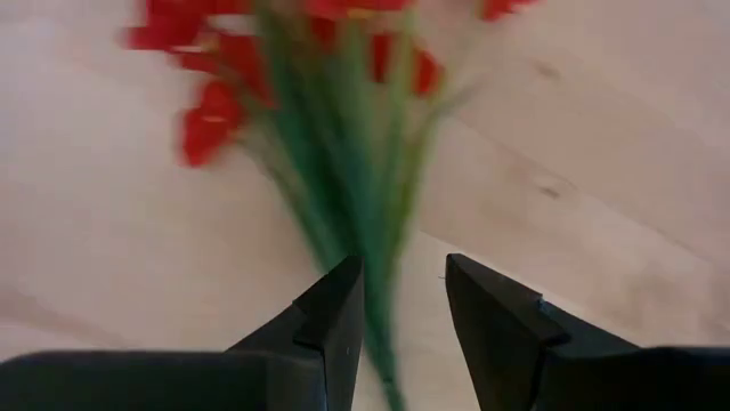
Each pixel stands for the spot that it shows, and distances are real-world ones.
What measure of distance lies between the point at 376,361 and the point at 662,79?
0.189 meters

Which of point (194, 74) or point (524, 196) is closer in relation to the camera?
point (194, 74)

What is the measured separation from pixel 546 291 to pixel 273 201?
0.452 ft

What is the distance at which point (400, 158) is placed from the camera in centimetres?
16.0

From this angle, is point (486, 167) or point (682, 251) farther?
point (682, 251)

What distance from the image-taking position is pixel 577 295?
0.184 m

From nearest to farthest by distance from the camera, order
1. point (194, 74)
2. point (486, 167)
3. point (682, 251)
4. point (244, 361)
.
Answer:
point (244, 361) < point (194, 74) < point (486, 167) < point (682, 251)

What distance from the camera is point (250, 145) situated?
0.487 feet

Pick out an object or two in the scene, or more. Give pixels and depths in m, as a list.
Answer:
- red sprig [332,126]: 0.150 m

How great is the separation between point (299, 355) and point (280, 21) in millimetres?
130

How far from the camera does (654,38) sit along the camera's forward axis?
170 millimetres

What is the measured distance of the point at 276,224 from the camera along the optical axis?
154mm

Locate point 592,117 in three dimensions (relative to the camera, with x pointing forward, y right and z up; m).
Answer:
(0.170, 0.104, 0.043)

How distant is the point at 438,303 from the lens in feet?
0.566

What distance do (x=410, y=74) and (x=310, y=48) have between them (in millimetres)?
41

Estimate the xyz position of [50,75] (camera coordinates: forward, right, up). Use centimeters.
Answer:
(13.3, -11.5, 4.8)

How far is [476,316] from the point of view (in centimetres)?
8.3

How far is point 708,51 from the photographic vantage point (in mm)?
175
